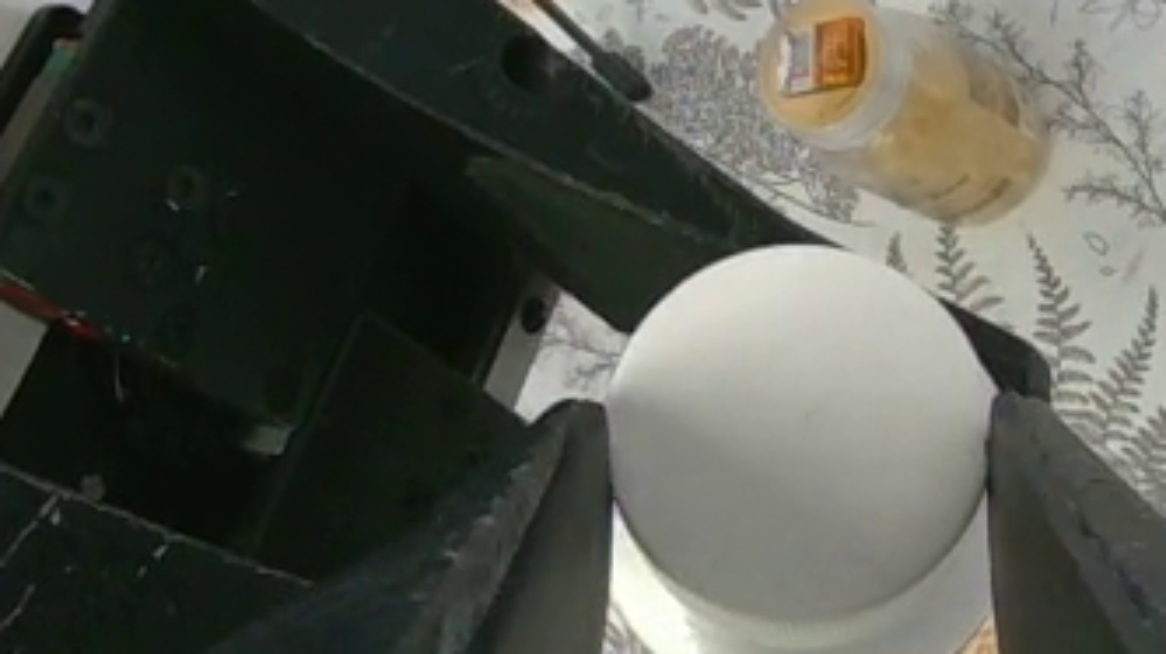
Width across the bottle at pixel (887, 92), please. Measure in inches.
Answer:
2
how far away is the bottle at pixel (887, 92) from the camera in this shot
Measure in inches.
Answer:
16
